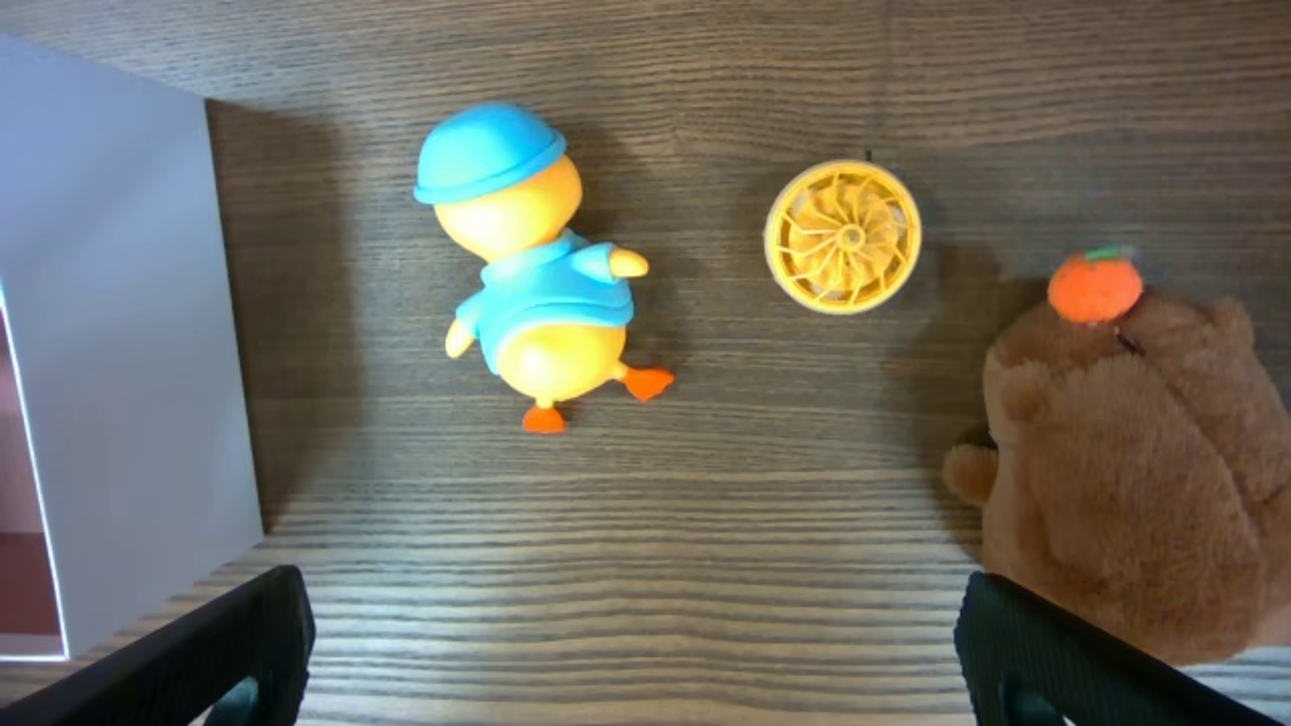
Is the yellow disc's width under 0.03 m?
Options: No | Yes
No
I'd like to know which is nearer the camera: the yellow disc or the brown plush toy at (1132, 485).
Options: the brown plush toy | the yellow disc
the brown plush toy
